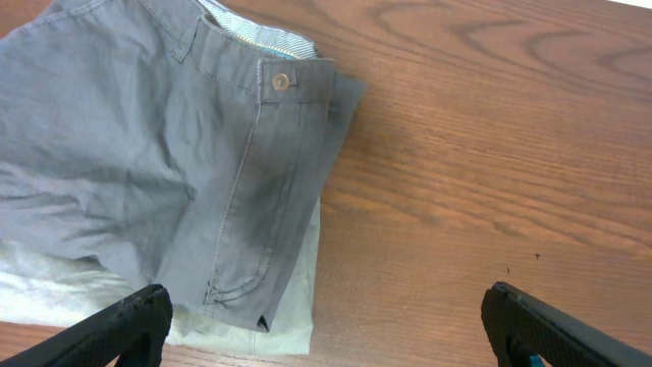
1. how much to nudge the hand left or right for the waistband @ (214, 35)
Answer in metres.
I'd say 0.091 m left.
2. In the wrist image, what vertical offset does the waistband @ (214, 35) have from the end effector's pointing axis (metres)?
0.063 m up in the tool frame.
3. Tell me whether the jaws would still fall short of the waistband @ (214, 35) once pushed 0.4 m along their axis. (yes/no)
No.
